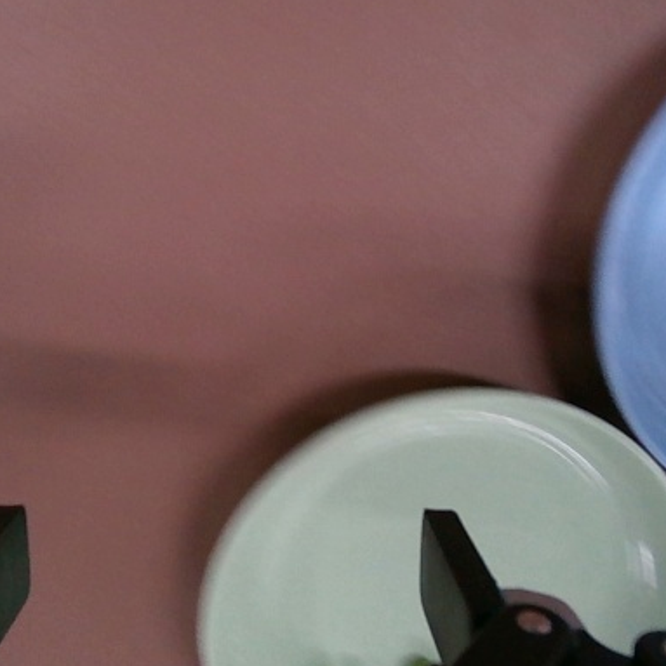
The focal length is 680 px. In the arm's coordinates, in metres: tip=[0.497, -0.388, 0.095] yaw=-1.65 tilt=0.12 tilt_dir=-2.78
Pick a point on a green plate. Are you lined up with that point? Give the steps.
Green plate: at (571, 515)
Going straight down, the gripper lands at: (225, 399)
Offset right in the image ≈ 0.141 m
Offset up in the image ≈ -0.055 m
Image right, in the arm's axes = (cos(yaw), sin(yaw)) = (cos(-1.65), sin(-1.65)) = (-0.079, -0.997)
Image up, in the arm's axes = (-sin(yaw), cos(yaw)) = (0.997, -0.079)
Move = offset right × image right + offset up × image up = 0.141 × (-0.079, -0.997) + (-0.055) × (0.997, -0.079) = (-0.066, -0.136) m
Target = tip + move = (0.497, -0.388) + (-0.066, -0.136) = (0.431, -0.524) m
Distance to move = √((-0.066)² + (-0.136)²) = 0.151 m
Lined up (within 0.02 m)? 0.151 ≥ 0.02, so no
